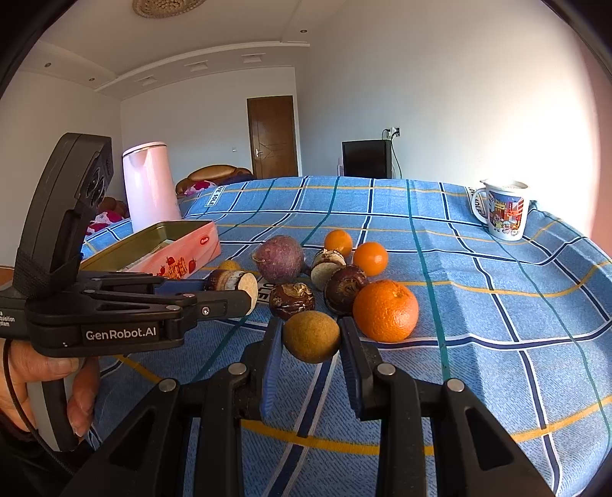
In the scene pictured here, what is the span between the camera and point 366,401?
2.58 inches

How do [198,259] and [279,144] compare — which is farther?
[279,144]

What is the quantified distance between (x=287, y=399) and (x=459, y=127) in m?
1.481

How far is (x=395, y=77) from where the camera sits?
129.0 centimetres

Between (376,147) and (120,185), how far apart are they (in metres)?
4.244

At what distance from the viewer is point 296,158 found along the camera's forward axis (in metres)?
4.333

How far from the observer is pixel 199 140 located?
353.2cm

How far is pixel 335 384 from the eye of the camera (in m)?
0.128

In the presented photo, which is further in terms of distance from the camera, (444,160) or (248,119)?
(248,119)

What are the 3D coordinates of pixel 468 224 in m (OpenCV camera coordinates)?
(0.306, -0.075, 0.370)

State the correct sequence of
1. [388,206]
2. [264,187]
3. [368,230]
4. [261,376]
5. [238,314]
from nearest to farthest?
[261,376] < [238,314] < [368,230] < [388,206] < [264,187]

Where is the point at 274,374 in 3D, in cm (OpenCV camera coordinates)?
(-1.4, 4.4, 8.5)

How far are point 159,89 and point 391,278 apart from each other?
16.655 feet

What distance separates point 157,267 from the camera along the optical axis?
0.217m

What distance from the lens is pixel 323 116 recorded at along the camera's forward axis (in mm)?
2799

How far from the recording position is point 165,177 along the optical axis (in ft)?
1.506

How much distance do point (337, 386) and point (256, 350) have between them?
0.066 m

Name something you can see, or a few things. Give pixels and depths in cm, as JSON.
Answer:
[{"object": "pink kettle", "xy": [149, 187], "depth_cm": 43.2}, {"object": "small tan round fruit", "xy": [312, 337], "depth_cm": 10.2}]
